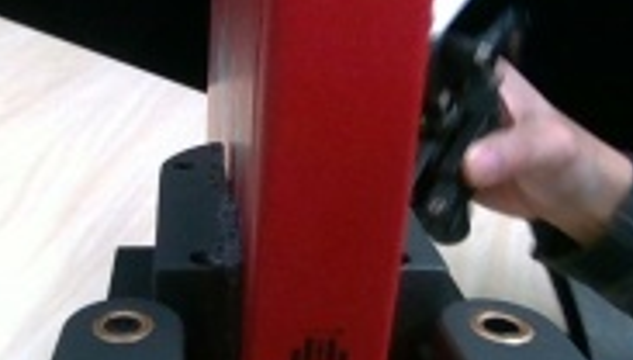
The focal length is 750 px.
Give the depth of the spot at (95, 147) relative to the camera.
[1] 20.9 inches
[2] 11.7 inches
[1]
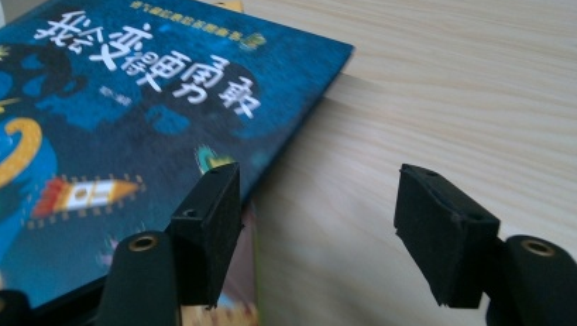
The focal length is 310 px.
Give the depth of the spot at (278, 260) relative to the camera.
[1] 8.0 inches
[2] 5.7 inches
[2]
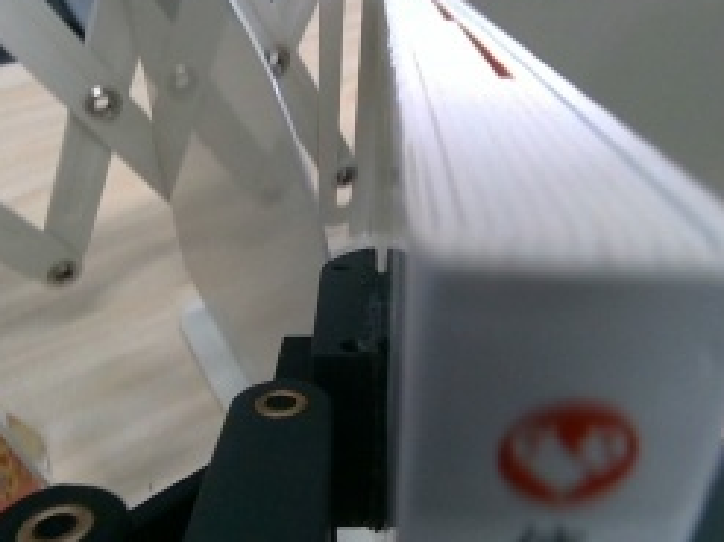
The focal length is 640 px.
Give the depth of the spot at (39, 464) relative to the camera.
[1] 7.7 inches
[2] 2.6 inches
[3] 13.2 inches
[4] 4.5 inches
[1]
